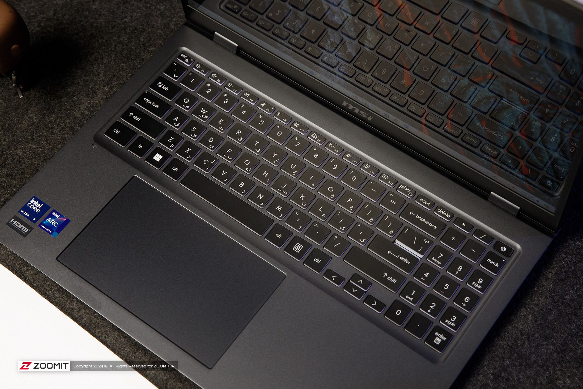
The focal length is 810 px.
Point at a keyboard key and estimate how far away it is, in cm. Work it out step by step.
Pixel: (393, 254)
Edge pixels: (372, 241), (414, 266)
Size in pixels = sqrt((414 - 372)^2 + (266 - 241)^2) = 49 px
Physical size ≈ 4.0 cm
Depth = focal length * physical size / size in pixels = 810 * 4.0 / 49 = 66.1 cm
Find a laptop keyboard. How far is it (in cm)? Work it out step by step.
Pixel: (315, 201)
Edge pixels: (140, 96), (481, 303)
Size in pixels = sqrt((481 - 140)^2 + (303 - 96)^2) = 399 px
Physical size ≈ 33.3 cm
Depth = focal length * physical size / size in pixels = 810 * 33.3 / 399 = 67.6 cm
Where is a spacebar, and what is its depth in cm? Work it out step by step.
Pixel: (226, 202)
Edge pixels: (185, 175), (267, 228)
Size in pixels = sqrt((267 - 185)^2 + (228 - 175)^2) = 98 px
Physical size ≈ 8.2 cm
Depth = focal length * physical size / size in pixels = 810 * 8.2 / 98 = 67.8 cm
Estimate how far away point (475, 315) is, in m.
0.642
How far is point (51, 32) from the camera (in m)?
0.779
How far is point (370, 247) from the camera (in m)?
0.662
